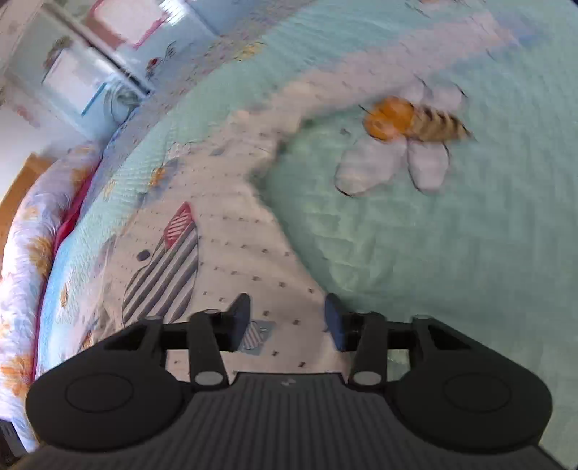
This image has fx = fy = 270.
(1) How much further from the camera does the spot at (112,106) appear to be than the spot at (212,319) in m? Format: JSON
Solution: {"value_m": 1.712}
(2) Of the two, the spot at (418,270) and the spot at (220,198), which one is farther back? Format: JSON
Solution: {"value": "spot at (220,198)"}
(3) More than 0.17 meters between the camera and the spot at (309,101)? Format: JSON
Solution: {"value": true}
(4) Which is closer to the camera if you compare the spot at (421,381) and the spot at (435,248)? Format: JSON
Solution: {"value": "spot at (421,381)"}
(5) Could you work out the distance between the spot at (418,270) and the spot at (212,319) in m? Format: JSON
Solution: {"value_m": 0.103}
